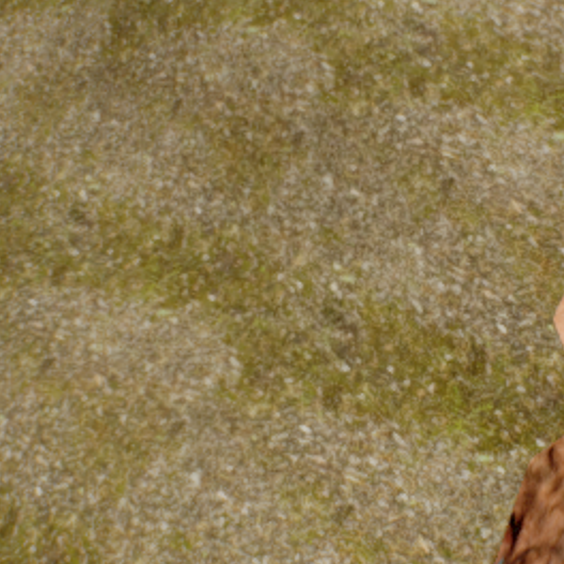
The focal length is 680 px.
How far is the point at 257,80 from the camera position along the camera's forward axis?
7.45 m

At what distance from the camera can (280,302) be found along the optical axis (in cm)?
682

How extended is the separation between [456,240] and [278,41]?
3004 millimetres

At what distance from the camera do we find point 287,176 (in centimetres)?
710

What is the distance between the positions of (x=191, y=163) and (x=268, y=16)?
6.05ft

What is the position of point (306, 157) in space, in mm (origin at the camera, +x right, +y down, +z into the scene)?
(299, -1290, 7058)

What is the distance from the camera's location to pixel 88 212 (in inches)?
319

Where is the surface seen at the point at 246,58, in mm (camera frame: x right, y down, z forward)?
(-324, -2425, 7532)

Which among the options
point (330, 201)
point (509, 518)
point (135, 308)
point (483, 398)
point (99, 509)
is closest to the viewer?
point (509, 518)

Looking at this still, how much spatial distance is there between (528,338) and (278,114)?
3.48 meters

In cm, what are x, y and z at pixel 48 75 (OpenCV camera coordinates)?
(-284, -261, 921)

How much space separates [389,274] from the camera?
6.46 metres

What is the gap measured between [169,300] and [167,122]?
2.10 m

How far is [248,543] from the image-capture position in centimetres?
578

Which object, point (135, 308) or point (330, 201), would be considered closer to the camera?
point (330, 201)

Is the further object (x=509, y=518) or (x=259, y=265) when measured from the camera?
(x=259, y=265)

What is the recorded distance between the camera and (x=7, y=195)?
8.70m

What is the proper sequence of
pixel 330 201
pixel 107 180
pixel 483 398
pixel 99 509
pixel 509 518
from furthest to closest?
1. pixel 107 180
2. pixel 330 201
3. pixel 99 509
4. pixel 483 398
5. pixel 509 518

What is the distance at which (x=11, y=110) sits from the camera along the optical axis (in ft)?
30.4

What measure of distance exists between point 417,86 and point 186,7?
10.1ft

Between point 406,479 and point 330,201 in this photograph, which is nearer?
point 406,479

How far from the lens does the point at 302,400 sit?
6.31 metres

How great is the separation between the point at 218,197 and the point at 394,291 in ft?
7.15
